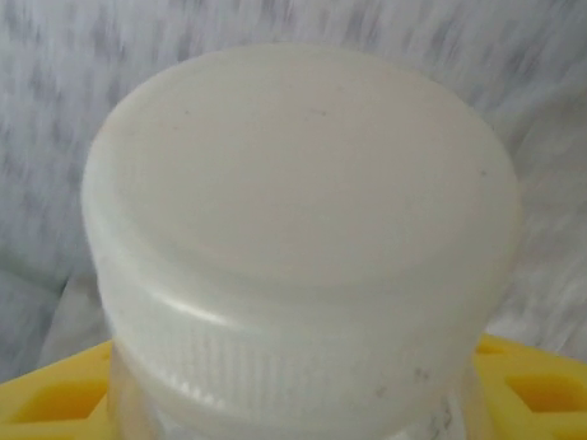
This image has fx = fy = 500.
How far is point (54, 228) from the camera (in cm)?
80.6
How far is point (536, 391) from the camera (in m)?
0.071
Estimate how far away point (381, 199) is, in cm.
6.1
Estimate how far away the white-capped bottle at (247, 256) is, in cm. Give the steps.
Real size ≈ 5.0 cm
Edge pixels: (93, 256), (511, 256)
Size in pixels = 511 - 93 = 418 px
Depth = focal length × real size / size in pixels = 500 × 5.0 / 418 = 6.0 cm
